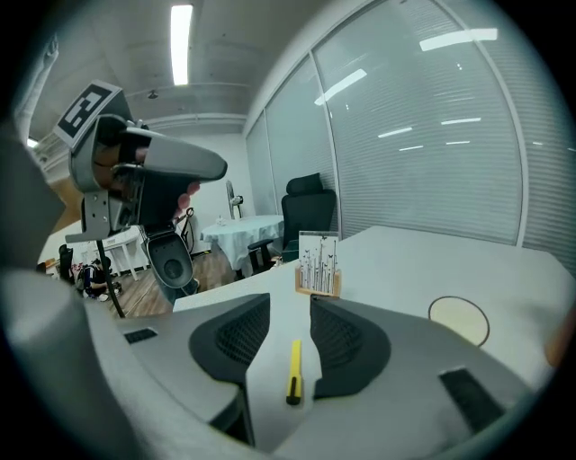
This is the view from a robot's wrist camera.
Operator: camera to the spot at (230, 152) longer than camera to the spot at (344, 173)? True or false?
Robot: true
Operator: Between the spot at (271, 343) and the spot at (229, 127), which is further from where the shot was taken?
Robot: the spot at (229, 127)
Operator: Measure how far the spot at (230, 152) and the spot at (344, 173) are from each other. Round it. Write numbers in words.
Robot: two hundred sixty-seven centimetres
